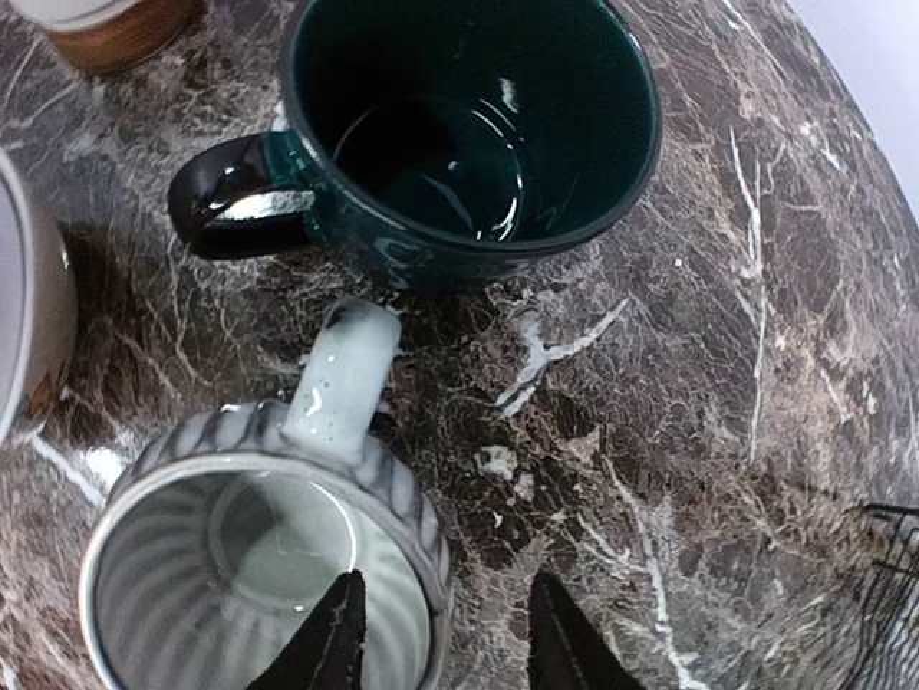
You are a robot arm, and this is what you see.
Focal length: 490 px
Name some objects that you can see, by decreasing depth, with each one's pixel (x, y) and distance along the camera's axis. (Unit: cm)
1. dark green mug: [432, 144], 17.2 cm
2. white cup: [38, 293], 9.4 cm

